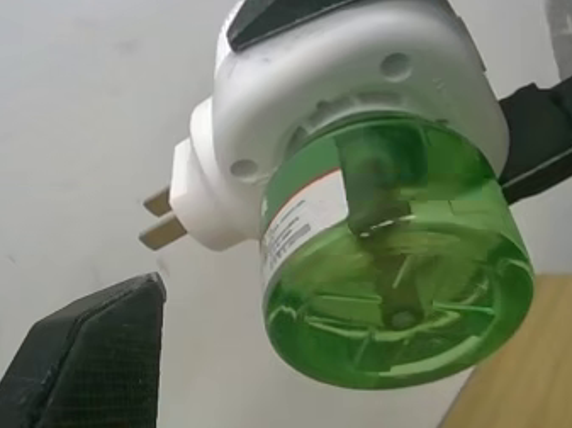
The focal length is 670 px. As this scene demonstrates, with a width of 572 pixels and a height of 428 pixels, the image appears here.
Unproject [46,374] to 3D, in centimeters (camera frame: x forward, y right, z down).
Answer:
(7.3, -2.6, 1.7)

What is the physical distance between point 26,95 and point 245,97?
0.129 meters

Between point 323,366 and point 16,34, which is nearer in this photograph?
point 323,366

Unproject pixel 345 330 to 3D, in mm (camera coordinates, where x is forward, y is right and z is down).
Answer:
(98, 9, 17)

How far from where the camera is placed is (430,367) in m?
0.103

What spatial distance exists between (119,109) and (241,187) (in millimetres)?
132

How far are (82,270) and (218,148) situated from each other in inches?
4.88

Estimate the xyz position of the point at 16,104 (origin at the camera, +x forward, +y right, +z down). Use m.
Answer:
(0.211, -0.083, -0.034)

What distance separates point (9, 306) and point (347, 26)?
0.148 metres

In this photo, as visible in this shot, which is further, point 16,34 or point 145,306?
point 16,34

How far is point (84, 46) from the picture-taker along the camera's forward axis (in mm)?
231

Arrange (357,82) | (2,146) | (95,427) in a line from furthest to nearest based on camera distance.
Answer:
(2,146)
(357,82)
(95,427)

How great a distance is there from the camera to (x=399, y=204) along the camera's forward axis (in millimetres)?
90

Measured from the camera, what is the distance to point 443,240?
88 mm

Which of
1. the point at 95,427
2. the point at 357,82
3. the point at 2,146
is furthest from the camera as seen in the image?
the point at 2,146

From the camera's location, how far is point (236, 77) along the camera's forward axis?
112mm

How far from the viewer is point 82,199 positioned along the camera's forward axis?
0.745 ft

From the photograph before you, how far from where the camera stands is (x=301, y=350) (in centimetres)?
10.0

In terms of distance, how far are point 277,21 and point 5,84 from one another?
0.131m

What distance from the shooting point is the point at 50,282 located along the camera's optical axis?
21.6 centimetres

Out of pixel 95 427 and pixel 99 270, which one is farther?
pixel 99 270

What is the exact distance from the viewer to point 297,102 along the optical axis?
0.350 ft
